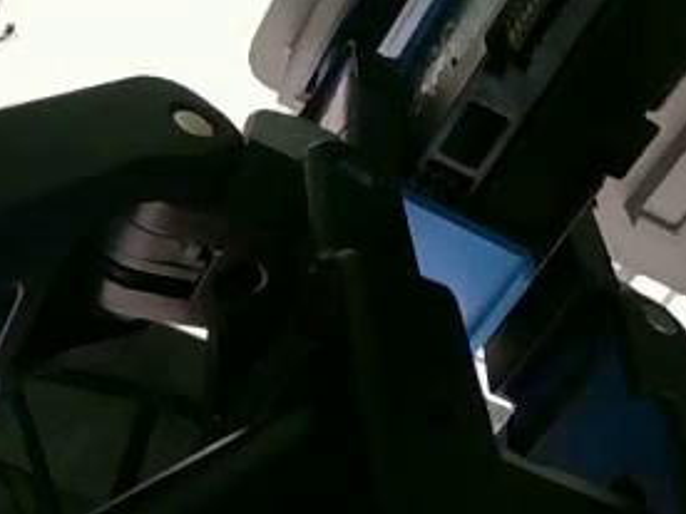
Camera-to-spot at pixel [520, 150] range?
Approx. 0.120 metres

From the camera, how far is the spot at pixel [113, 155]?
Approx. 0.096 metres

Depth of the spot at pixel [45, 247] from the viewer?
Approx. 0.091 metres

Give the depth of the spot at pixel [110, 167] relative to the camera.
Approx. 0.095 metres

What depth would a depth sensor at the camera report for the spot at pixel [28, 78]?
Approx. 0.288 metres

